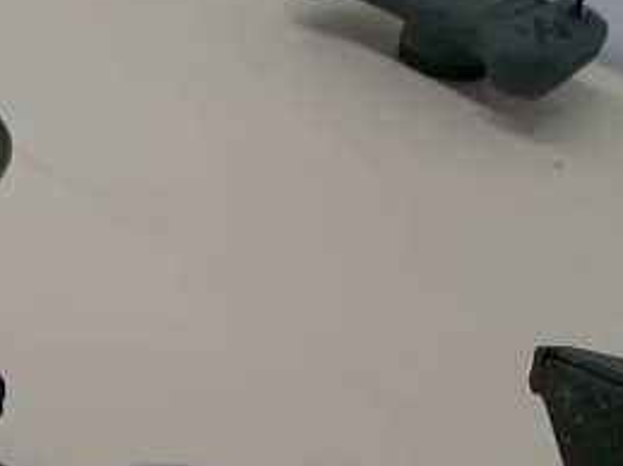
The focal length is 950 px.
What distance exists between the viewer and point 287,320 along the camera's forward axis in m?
0.418

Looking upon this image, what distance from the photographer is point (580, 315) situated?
45.7cm

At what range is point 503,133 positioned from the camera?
0.595m

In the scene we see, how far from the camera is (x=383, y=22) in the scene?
70.2 cm

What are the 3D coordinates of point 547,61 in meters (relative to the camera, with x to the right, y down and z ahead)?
(0.128, -0.095, 0.567)

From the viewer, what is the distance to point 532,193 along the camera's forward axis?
1.787 ft

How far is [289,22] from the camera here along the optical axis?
2.235 feet

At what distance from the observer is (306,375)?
0.391 meters

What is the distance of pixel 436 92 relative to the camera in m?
0.627

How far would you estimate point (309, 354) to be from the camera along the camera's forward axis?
40.3cm

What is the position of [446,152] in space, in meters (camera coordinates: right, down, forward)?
(0.075, -0.045, 0.569)

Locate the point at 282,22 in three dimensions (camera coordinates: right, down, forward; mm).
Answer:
(-22, -147, 680)

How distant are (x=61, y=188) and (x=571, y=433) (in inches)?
15.73
